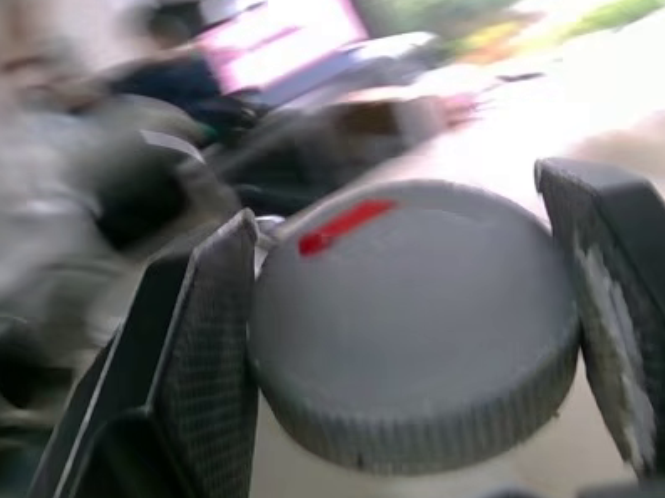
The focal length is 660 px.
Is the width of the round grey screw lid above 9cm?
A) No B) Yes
A)
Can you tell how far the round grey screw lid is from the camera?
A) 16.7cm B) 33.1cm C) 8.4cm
C)
